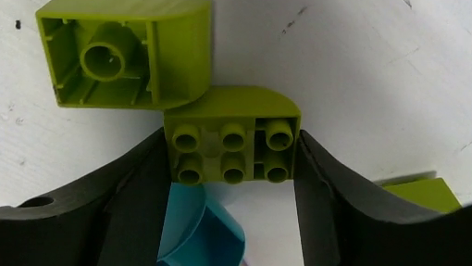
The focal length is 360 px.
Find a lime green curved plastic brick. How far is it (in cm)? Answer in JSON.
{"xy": [122, 50], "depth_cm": 10.6}
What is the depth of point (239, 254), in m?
0.150
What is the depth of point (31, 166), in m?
0.157
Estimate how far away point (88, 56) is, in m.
0.108
